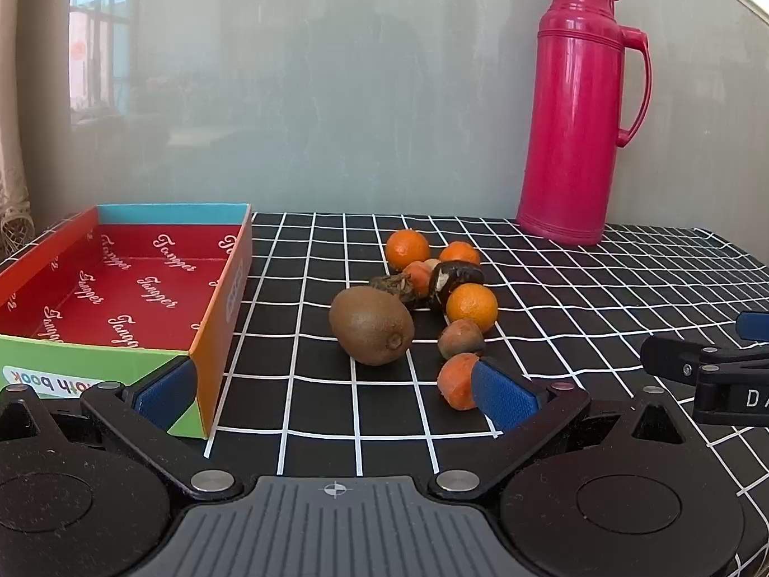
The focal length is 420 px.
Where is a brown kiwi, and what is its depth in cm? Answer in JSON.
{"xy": [371, 323], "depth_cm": 25.0}
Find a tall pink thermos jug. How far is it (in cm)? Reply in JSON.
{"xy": [576, 136], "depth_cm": 46.1}
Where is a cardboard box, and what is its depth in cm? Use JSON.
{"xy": [129, 288], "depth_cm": 34.0}
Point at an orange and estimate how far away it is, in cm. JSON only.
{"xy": [470, 301], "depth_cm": 29.4}
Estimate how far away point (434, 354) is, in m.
0.284
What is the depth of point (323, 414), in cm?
22.6
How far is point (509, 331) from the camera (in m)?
0.309
